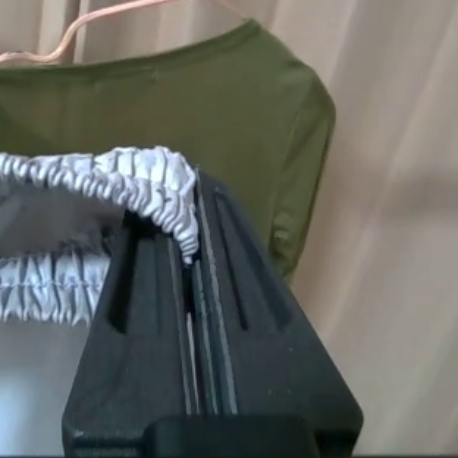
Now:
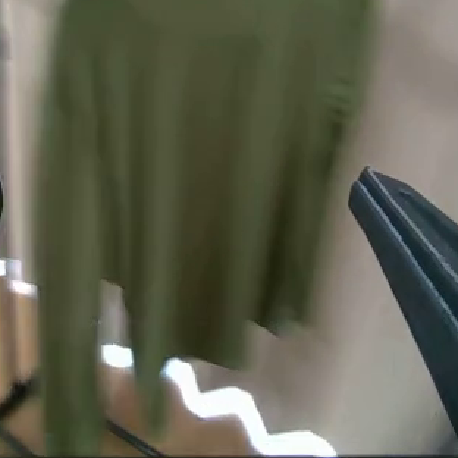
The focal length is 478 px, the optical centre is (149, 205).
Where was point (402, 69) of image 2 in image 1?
[332, 190]
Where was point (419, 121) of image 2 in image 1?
[347, 241]
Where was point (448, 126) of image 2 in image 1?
[376, 250]
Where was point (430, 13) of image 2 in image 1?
[360, 138]
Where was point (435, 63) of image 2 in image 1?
[364, 187]
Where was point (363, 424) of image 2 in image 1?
out of view
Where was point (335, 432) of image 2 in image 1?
out of view
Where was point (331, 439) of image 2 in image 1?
out of view
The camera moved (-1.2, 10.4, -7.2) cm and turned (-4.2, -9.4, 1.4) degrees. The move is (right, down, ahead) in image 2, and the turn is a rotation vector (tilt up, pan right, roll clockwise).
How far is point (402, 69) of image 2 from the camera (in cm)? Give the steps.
Match in image 1: (332, 190)
Lens distortion: small
With the camera's turn undone = (332, 190) rotated by (4.2, 9.4, -1.4) degrees = (429, 146)
Shift in y = 146 - 69 = 77 px
Pixels from centre = 146 - 205 = -59 px
Depth = (focal length × move down - pixels from centre × move ahead) / shift = (478 × 10.4 - (-59) × (-7.2)) / 77 = (4971.2 - 424.8) / 77 = 4546.4 / 77 = 59.0 cm
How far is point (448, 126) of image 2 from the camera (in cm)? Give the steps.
Match in image 1: (376, 250)
Lens distortion: small
With the camera's turn undone = (376, 250) rotated by (4.2, 9.4, -1.4) degrees = (481, 210)
Shift in y = 210 - 126 = 84 px
Pixels from centre = 210 - 205 = 5 px
Depth = (focal length × move down - pixels from centre × move ahead) / shift = (478 × 10.4 - 5 × (-7.2)) / 84 = (4971.2 - (-36)) / 84 = 5007.2 / 84 = 59.6 cm
